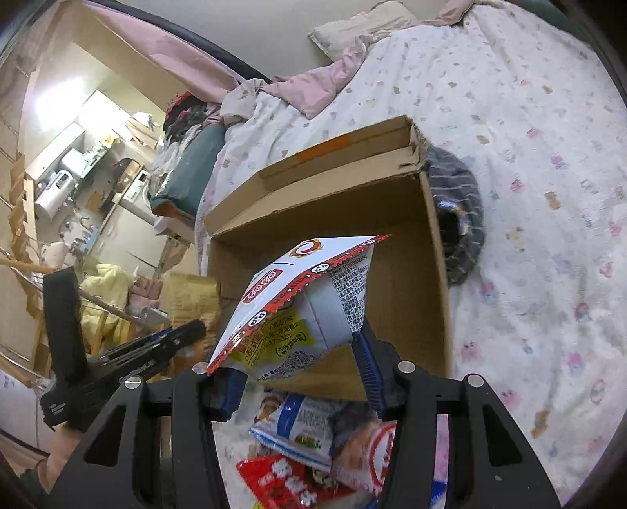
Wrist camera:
Q1. Say whether the white-and-red snack bag at pixel (301, 302) is located less than 8 inches from the camera that shot this. Format: JSON
A1. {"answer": true}

Q2. The spot at pixel (385, 138) — depth (inches)? Format: JSON
A2. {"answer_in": 12.4}

Q3. Looking at this photo, what's the depth of the spot at pixel (212, 207) (inches)? Format: JSON
A3. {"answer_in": 20.7}

Q4. Need to know the nearer one: the spot at pixel (220, 452) or the spot at pixel (231, 89). Format: JSON
A4. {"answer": "spot at pixel (220, 452)"}

Q5. The spot at pixel (276, 170) — depth (inches)? Format: JSON
A5. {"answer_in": 16.4}

Q6. From the white-and-red snack bag at pixel (301, 302), how far is the spot at pixel (231, 89) (inches)? Format: JSON
A6. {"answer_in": 44.0}

Q7. I'd like the distance from the camera to the spot at pixel (305, 222). (Unit: inches) Format: JSON
A7. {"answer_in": 10.8}

